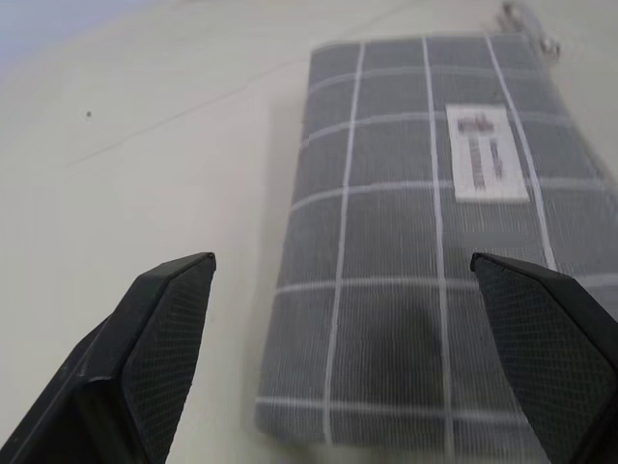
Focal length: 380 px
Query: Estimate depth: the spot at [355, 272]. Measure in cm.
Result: roughly 13.0 cm
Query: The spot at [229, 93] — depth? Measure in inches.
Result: roughly 11.3 in
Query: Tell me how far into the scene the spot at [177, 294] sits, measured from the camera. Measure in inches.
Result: roughly 3.0 in
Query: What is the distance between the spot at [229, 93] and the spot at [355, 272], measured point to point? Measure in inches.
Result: roughly 8.3 in
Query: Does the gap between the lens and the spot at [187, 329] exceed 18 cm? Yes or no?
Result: no
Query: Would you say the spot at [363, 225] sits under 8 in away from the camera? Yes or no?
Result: yes
